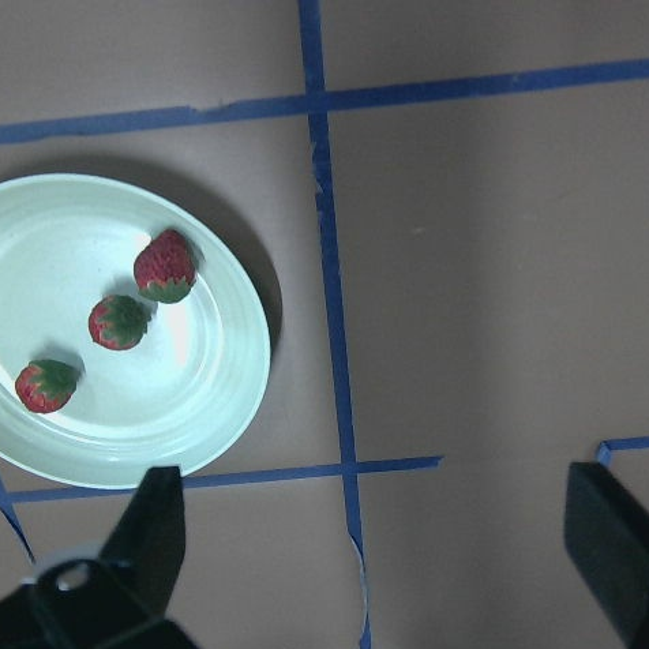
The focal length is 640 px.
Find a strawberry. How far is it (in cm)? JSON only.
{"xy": [162, 265], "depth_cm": 32.4}
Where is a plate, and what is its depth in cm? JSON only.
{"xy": [11, 273], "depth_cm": 35.4}
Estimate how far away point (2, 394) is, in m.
0.39
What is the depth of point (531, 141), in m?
0.33
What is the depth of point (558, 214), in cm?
35.0
